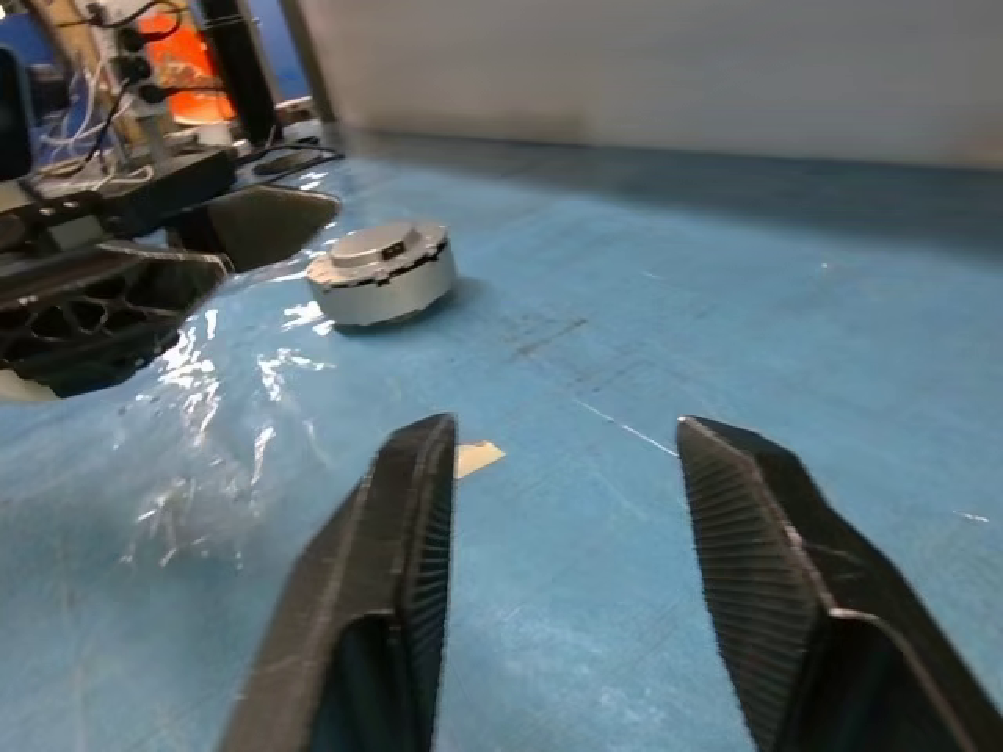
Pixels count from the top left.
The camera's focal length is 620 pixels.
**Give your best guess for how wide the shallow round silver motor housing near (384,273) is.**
around 3.4 inches

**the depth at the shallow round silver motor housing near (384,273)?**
around 14.2 inches

